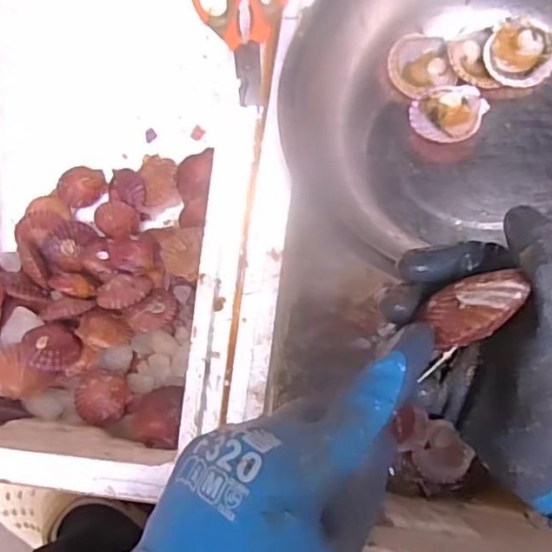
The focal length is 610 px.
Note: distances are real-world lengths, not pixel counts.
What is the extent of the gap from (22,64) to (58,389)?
433mm

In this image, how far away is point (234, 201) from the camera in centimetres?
55.4

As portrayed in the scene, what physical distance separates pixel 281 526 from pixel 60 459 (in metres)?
0.36

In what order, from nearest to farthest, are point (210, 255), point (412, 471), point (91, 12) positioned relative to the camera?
point (210, 255) < point (412, 471) < point (91, 12)

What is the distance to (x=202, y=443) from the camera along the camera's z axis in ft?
0.92

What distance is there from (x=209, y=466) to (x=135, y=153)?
2.071 feet

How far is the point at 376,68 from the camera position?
62.0 centimetres

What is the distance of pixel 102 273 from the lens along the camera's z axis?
746 millimetres

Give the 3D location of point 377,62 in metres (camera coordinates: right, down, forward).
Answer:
(0.099, -0.212, 0.618)

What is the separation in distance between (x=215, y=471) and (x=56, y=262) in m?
0.57

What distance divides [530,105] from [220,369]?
1.314ft

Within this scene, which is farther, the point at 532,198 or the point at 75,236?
the point at 75,236

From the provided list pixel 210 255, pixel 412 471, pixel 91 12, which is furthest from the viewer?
pixel 91 12

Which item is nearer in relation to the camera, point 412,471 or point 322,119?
point 322,119

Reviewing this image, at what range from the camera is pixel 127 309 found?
0.71 m

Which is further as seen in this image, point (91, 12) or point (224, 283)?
point (91, 12)

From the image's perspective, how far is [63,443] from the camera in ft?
1.89

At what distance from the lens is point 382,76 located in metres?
0.65

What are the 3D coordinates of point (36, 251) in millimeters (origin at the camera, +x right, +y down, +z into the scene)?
(-298, -30, 739)

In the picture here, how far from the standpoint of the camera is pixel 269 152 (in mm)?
570

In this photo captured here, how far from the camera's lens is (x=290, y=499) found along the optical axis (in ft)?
0.81

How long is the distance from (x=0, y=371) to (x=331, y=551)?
0.53 metres

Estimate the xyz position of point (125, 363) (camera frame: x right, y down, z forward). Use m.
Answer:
(-0.178, 0.104, 0.704)
